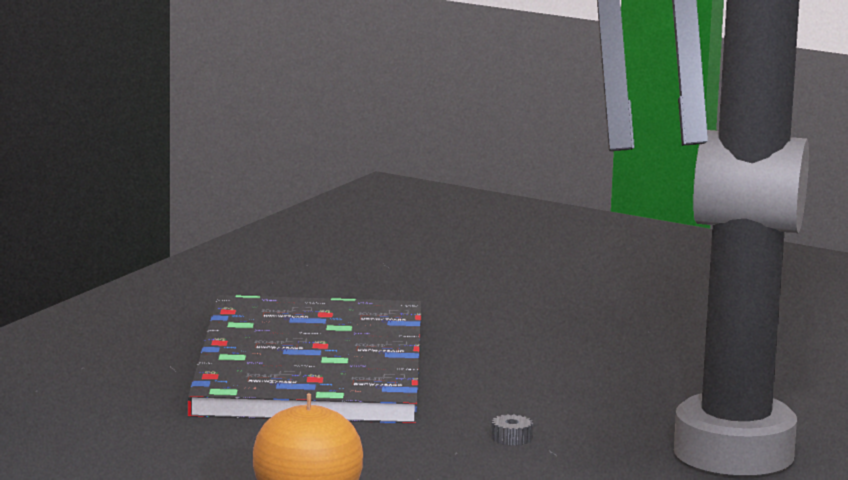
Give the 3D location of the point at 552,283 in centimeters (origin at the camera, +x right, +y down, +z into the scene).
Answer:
(10.4, 3.5, 209.1)

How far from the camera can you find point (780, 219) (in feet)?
5.40

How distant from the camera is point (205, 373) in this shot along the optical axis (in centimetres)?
181.4

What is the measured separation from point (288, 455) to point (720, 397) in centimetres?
29.9

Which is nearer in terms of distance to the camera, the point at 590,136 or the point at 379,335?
the point at 379,335

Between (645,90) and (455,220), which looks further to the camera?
(645,90)

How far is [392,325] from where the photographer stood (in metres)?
1.93

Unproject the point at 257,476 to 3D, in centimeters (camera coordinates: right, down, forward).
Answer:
(-10.3, 14.7, 160.7)

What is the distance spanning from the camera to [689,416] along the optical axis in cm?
170.0

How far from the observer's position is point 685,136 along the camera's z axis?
4.108ft

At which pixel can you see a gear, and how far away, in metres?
[511, 430], 1.734 metres

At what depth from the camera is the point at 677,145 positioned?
2943mm

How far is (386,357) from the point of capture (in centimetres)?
185.7

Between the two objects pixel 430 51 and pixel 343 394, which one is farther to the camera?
pixel 430 51

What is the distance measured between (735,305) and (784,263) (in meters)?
0.50

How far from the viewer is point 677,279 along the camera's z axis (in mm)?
2111

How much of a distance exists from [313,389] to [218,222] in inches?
110.42

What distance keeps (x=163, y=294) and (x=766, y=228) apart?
570mm
